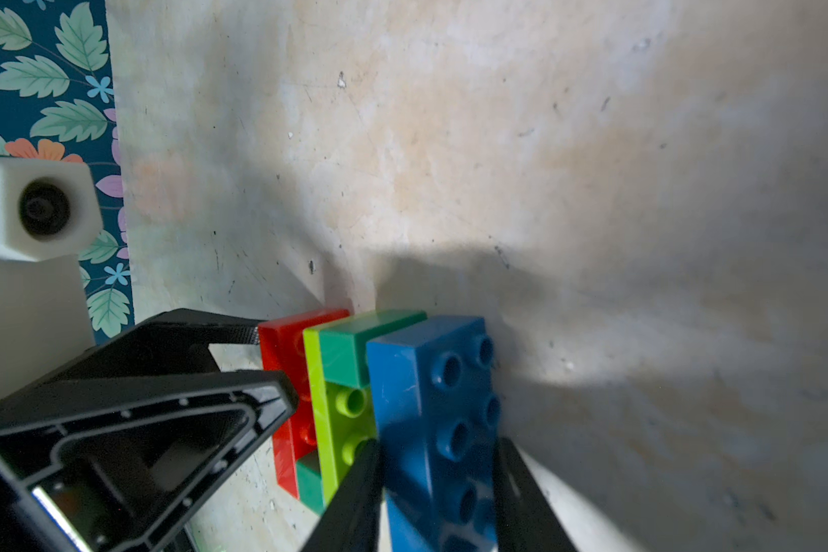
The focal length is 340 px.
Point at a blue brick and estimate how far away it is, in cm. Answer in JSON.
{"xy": [435, 400], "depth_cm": 8.1}
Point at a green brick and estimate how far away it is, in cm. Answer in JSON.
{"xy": [343, 337], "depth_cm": 9.6}
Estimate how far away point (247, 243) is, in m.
0.212
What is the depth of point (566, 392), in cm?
9.1
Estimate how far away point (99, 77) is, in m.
0.486
